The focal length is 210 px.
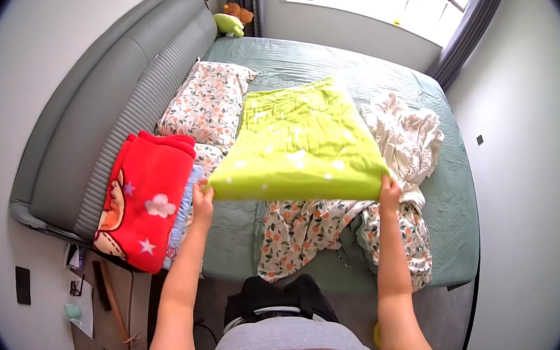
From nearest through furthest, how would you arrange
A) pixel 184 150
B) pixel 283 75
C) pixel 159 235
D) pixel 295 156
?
pixel 295 156 < pixel 159 235 < pixel 184 150 < pixel 283 75

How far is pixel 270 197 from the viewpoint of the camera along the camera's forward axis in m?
0.549

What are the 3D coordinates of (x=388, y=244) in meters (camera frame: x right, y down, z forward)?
(0.254, 0.161, 0.425)

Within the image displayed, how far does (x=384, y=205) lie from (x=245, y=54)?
148.3cm

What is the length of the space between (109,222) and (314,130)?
85.4 cm

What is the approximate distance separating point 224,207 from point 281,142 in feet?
1.602

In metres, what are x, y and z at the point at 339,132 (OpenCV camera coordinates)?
(0.189, -0.133, 0.639)

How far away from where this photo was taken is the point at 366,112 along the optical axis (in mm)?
1173

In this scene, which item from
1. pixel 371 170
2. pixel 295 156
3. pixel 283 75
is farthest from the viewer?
pixel 283 75

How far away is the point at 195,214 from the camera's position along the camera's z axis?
0.489 m

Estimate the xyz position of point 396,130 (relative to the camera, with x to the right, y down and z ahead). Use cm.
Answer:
(67.7, -26.0, 106.8)

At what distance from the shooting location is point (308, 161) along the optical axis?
574 millimetres

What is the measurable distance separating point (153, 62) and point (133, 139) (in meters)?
0.482

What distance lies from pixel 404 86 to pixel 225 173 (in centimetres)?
169.3

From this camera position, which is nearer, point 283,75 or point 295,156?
point 295,156

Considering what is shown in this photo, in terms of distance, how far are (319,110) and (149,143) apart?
719 millimetres

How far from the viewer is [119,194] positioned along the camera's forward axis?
0.676m

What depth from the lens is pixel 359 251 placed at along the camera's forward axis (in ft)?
2.764

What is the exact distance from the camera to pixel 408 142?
3.337 feet

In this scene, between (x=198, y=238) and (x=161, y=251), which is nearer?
(x=198, y=238)

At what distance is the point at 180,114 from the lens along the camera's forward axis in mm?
1051

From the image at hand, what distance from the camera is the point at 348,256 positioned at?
885 mm
